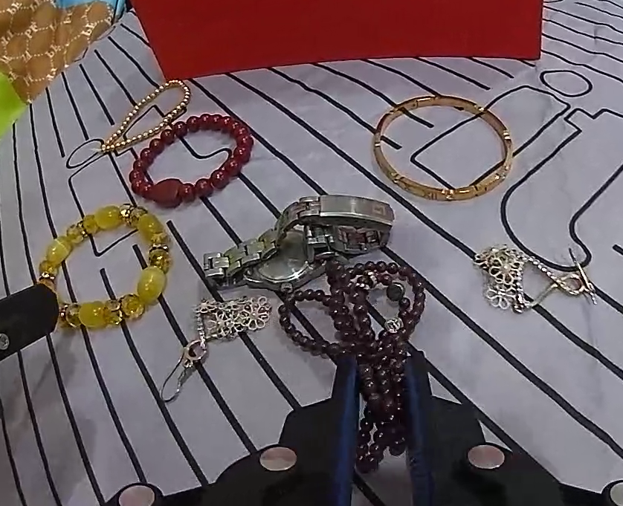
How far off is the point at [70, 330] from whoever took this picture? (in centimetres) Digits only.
17.3

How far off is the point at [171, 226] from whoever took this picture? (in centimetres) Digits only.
19.1

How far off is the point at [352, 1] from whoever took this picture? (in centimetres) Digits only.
20.5

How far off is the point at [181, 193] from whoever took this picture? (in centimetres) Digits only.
19.5

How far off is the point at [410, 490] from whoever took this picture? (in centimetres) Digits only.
10.7

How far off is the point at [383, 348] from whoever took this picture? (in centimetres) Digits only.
12.7

